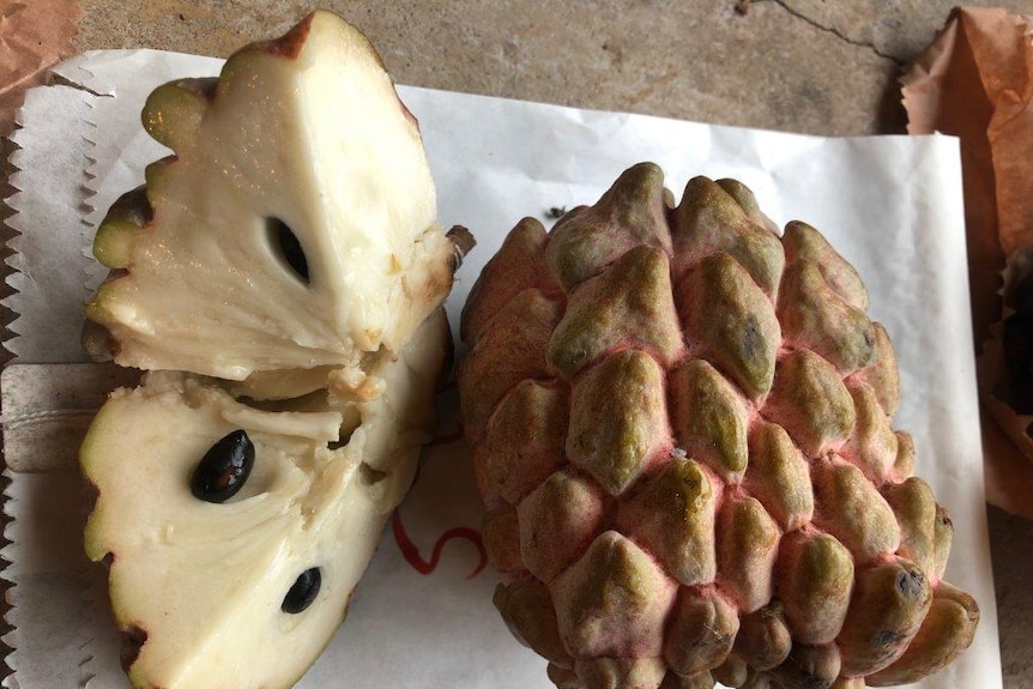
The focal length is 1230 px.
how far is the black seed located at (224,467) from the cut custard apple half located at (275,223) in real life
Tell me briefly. Close to 0.053 meters.
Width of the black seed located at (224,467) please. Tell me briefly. 0.011 meters, roughly.
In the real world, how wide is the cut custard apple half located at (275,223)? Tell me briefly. 0.077 meters, roughly.
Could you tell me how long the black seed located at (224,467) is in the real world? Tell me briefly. Somewhere around 0.017 meters.
